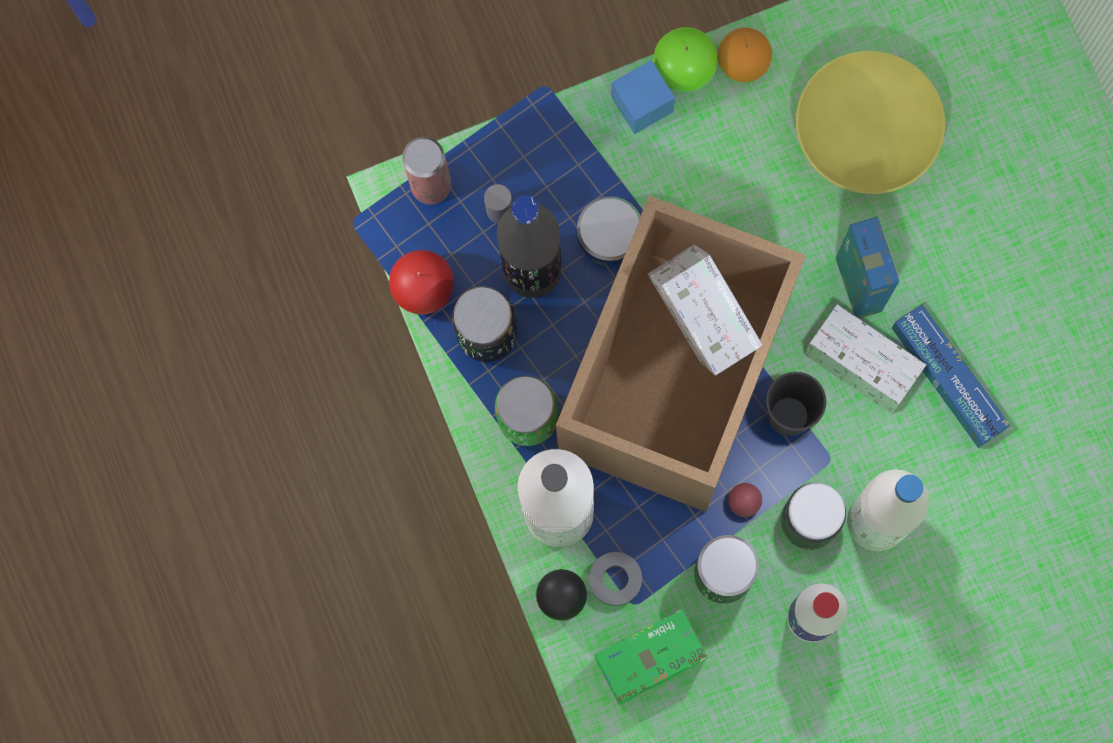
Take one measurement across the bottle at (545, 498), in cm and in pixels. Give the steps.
Actual span ~ 8.5 cm
Opposite edges: (519, 498), (593, 498)
Span in pixels = 593 - 519 = 74 px
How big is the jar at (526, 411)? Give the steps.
Actual span ~ 8.8 cm
Opposite edges: (521, 375), (531, 444)
Span in pixels = sqrt((531 - 521)**2 + (444 - 375)**2) = 70 px
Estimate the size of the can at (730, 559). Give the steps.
Actual span ~ 8.2 cm
Opposite edges: (711, 599), (741, 538)
Span in pixels = sqrt((741 - 711)**2 + (599 - 538)**2) = 68 px
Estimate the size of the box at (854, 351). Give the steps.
Actual span ~ 13.2 cm
Opposite edges: (820, 328), (908, 389)
Span in pixels = sqrt((908 - 820)**2 + (389 - 328)**2) = 107 px
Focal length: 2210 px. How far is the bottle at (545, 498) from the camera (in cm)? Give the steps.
Distance from the camera = focal length * actual span / span in pixels = 2210 * 8.5 / 74 = 253.9 cm
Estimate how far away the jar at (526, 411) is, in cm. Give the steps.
Distance from the camera = focal length * actual span / span in pixels = 2210 * 8.8 / 70 = 277.8 cm
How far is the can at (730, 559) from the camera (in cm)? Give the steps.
Distance from the camera = focal length * actual span / span in pixels = 2210 * 8.2 / 68 = 266.5 cm
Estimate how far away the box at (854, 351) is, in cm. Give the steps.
Distance from the camera = focal length * actual span / span in pixels = 2210 * 13.2 / 107 = 272.6 cm
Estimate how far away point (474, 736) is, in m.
3.626
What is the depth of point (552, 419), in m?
2.739
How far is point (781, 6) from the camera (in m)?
2.919
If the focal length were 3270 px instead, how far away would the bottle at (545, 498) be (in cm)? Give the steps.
Distance from the camera = focal length * actual span / span in pixels = 3270 * 8.5 / 74 = 375.6 cm
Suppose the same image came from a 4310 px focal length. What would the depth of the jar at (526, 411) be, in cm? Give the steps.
Distance from the camera = focal length * actual span / span in pixels = 4310 * 8.8 / 70 = 541.8 cm
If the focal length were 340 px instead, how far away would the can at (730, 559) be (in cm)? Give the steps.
Distance from the camera = focal length * actual span / span in pixels = 340 * 8.2 / 68 = 41.0 cm
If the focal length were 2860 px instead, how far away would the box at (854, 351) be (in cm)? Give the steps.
Distance from the camera = focal length * actual span / span in pixels = 2860 * 13.2 / 107 = 352.8 cm
